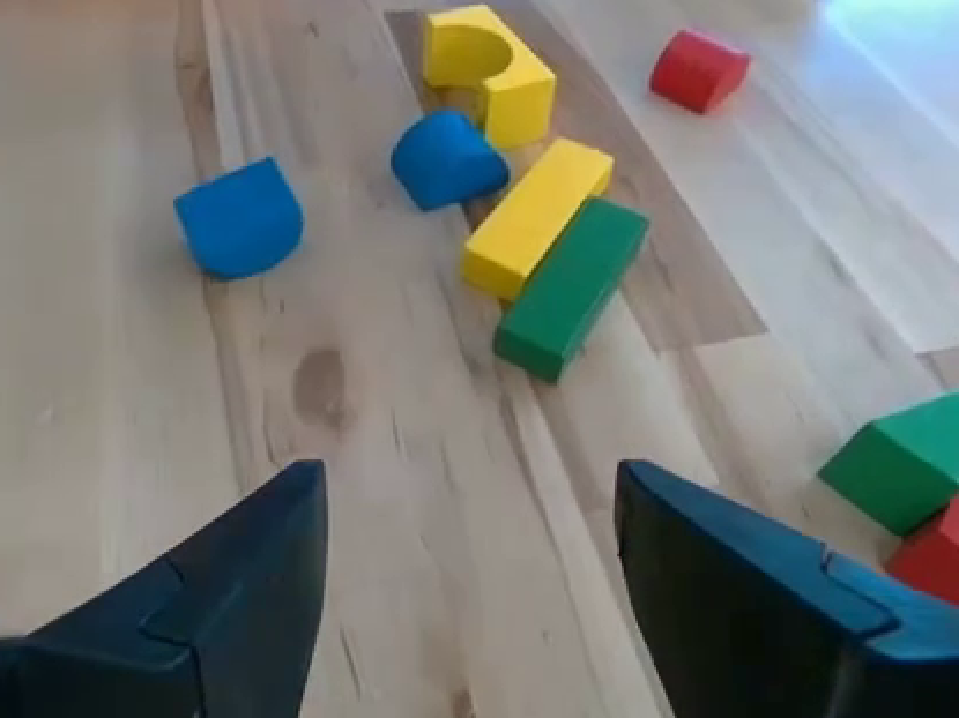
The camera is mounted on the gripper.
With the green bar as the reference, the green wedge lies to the right in the picture.
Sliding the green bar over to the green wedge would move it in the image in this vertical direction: down.
